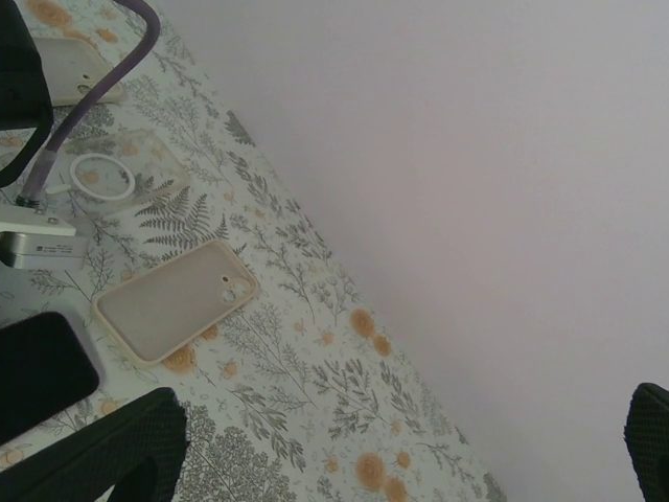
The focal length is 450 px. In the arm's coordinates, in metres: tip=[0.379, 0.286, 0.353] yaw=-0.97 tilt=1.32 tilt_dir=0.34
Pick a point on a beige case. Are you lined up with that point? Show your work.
Beige case: pixel (163, 305)
Where the gripper would land, going straight down: below the image
Gap right in the image ≈ -0.001 m
Gap up in the image ≈ 0.209 m
Image right, in the arm's axes = (cos(yaw), sin(yaw)) = (cos(-0.97), sin(-0.97)) = (0.565, -0.825)
Image up, in the arm's axes = (-sin(yaw), cos(yaw)) = (0.825, 0.565)
Move = gap right * image right + gap up * image up = -0.001 * (0.565, -0.825) + 0.209 * (0.825, 0.565) = (0.172, 0.119) m
Goal = tip + move = (0.379, 0.286) + (0.172, 0.119) = (0.551, 0.405) m
Length of the move = sqrt(0.172^2 + 0.119^2) = 0.209 m
Lined up (within 0.02 m)? 0.209 >= 0.02, so no
